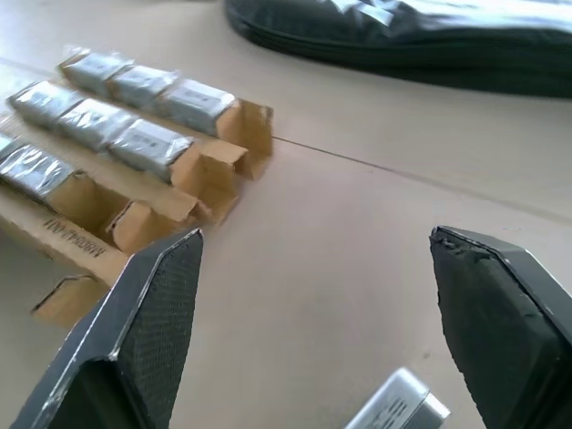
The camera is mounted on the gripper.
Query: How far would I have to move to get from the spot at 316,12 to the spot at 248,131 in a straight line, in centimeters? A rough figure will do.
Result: 15 centimeters
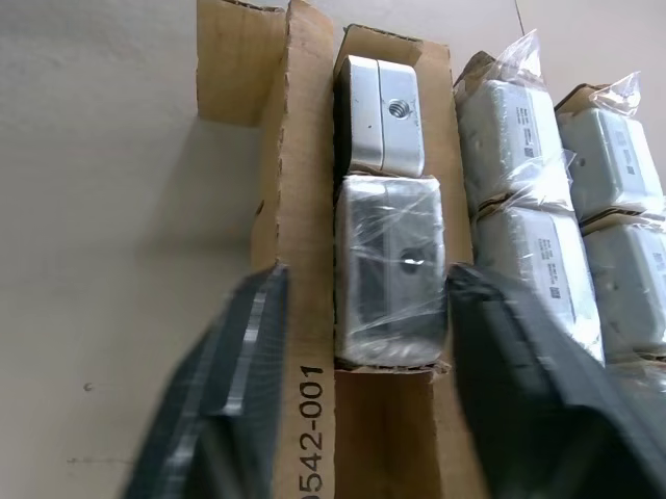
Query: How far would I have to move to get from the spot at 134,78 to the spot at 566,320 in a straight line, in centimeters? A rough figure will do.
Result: 16 centimeters
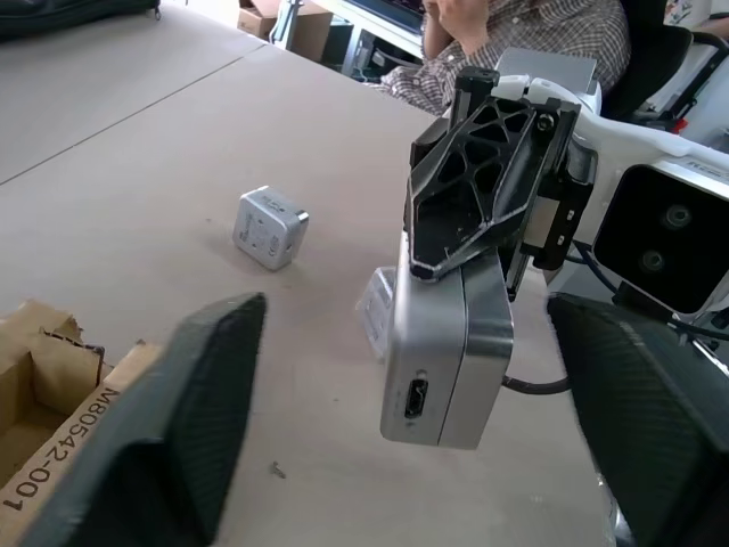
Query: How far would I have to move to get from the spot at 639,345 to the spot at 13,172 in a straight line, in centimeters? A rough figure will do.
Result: 33 centimeters
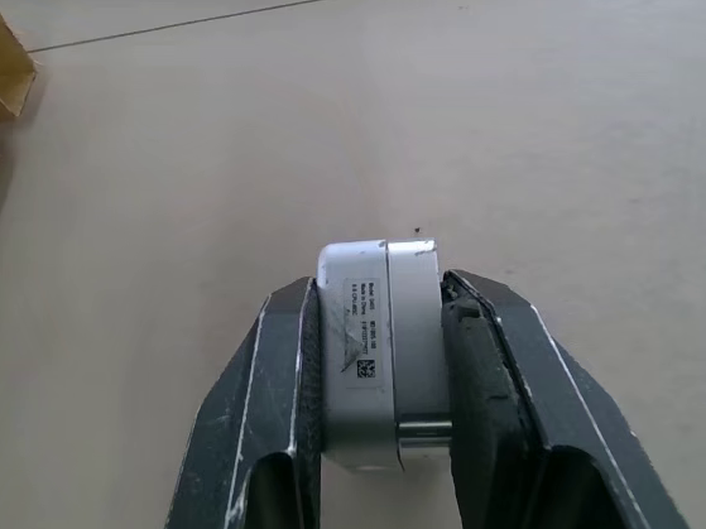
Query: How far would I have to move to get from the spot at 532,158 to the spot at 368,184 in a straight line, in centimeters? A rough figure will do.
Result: 5 centimeters
